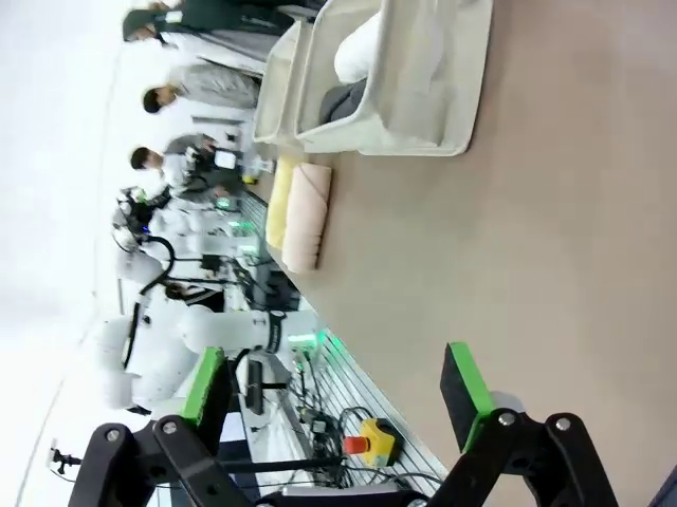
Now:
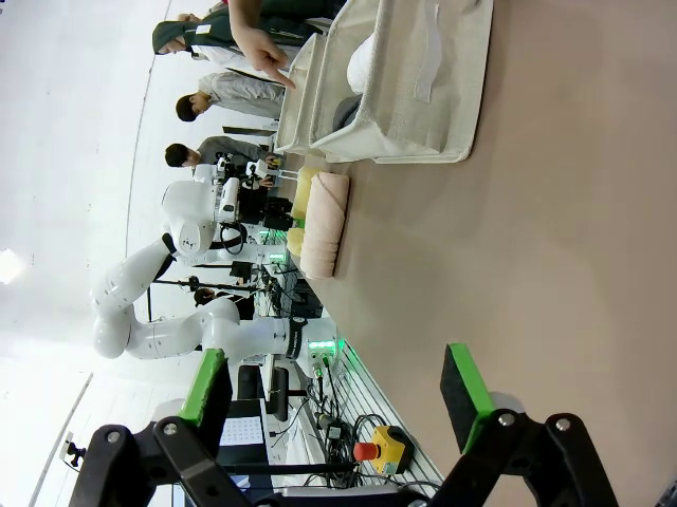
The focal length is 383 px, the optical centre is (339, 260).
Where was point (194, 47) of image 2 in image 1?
[164, 34]
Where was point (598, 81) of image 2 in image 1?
[604, 83]
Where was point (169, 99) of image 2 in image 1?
[135, 90]
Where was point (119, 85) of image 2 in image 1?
[86, 76]
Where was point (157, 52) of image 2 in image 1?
[125, 39]
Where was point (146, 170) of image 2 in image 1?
[113, 163]
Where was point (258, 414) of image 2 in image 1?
[238, 410]
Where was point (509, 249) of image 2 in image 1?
[512, 244]
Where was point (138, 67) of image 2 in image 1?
[105, 58]
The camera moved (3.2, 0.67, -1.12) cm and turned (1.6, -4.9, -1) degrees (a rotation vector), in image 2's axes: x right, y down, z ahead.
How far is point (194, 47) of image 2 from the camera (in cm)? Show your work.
Same point in image 1: (164, 34)
Lens distortion: too large to triangulate
Estimated depth: about 193.5 cm
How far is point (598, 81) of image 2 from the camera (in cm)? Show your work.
Same point in image 1: (604, 83)
Lens distortion: too large to triangulate
Estimated depth: about 22.1 cm
